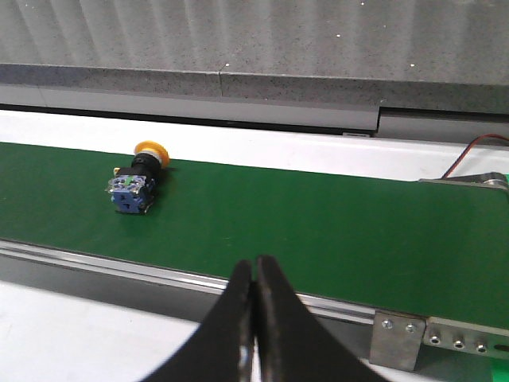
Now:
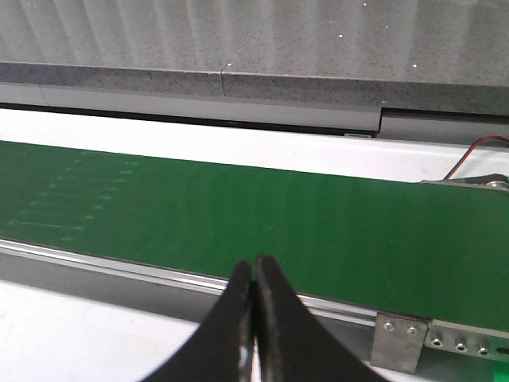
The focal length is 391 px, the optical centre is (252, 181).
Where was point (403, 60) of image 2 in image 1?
[401, 59]
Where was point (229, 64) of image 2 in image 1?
[227, 64]
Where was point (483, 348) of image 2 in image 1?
[480, 345]
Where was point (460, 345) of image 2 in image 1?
[458, 343]
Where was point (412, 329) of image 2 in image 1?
[410, 326]
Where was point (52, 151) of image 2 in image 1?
[51, 152]
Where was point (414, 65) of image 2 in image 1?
[412, 64]
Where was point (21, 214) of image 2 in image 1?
[19, 215]
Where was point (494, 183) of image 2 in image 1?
[491, 181]
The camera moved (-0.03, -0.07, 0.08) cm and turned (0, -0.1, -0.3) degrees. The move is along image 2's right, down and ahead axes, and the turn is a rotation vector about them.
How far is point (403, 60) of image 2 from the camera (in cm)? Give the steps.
In image 1: (401, 59)
Lens distortion: small
Corrected for the turn = (401, 59) rotated by (0, 0.1, 0.3) degrees = (402, 60)
Parallax in x = 402 - 403 = -1 px, too small to triangulate
Depth by eye ≈ 54.3 cm
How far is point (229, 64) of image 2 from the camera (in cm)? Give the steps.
In image 1: (227, 64)
Lens distortion: small
Corrected for the turn = (227, 64) rotated by (0, 0.1, 0.3) degrees = (228, 64)
Parallax in x = 228 - 229 = -1 px, too small to triangulate
Depth by eye ≈ 58.5 cm
